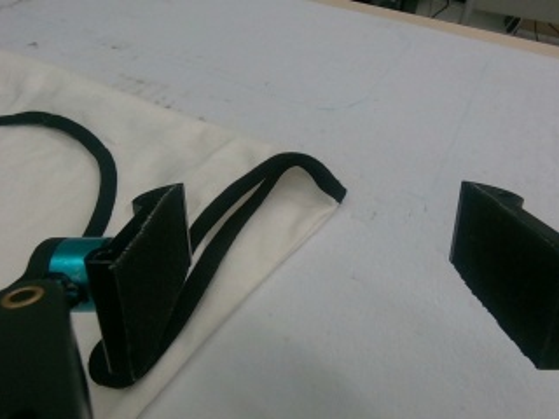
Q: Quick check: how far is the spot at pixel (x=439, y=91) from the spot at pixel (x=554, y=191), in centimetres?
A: About 11.9 cm
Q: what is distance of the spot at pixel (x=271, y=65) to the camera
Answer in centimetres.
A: About 32.6 cm
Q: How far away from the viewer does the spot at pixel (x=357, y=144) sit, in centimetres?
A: About 25.0 cm
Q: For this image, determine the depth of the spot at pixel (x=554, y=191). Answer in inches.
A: About 8.8 in
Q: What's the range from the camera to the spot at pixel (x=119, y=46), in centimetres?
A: About 35.0 cm
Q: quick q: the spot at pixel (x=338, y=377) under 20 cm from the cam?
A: Yep
